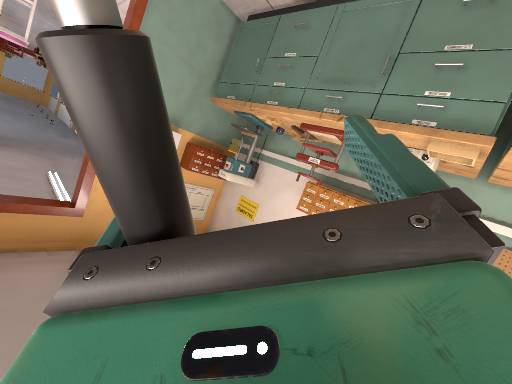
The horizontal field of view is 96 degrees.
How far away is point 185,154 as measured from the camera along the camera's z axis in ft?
7.544

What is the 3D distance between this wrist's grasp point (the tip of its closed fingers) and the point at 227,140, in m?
2.598

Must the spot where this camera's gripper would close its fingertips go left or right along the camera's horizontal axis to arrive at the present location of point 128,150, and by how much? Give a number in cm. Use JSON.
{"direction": "left", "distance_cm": 3.6}

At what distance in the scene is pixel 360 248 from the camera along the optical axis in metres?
0.054

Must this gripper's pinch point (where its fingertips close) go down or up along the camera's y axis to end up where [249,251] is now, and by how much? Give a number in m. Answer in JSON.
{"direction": "down", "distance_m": 0.042}

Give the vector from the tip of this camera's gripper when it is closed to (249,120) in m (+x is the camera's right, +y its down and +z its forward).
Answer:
(-0.063, -0.665, 2.084)

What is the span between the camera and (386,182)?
0.094m

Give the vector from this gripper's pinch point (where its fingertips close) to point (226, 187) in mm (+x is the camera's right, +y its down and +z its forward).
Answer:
(-362, -29, 2687)

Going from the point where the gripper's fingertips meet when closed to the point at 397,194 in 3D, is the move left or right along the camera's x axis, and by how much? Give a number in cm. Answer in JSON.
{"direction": "right", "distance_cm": 5.2}

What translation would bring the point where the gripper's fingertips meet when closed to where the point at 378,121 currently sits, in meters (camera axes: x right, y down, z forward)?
(0.642, -0.343, 1.062)

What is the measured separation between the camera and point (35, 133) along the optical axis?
5.619 m

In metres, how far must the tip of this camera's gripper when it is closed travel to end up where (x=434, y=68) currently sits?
1.406

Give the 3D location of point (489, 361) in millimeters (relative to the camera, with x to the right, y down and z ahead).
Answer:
(35, 25, 34)

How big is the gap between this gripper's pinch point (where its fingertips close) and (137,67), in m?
0.096

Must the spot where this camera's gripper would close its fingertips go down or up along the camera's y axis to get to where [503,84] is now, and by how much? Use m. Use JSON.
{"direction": "up", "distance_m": 0.415}

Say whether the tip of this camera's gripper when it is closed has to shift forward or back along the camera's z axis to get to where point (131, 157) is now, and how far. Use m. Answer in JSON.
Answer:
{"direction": "back", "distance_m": 0.085}

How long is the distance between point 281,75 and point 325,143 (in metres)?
0.721

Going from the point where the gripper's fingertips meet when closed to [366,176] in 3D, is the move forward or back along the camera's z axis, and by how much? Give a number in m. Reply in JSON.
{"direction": "back", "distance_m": 0.035}

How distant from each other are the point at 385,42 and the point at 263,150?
4.724 ft

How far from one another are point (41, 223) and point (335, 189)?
2309 millimetres
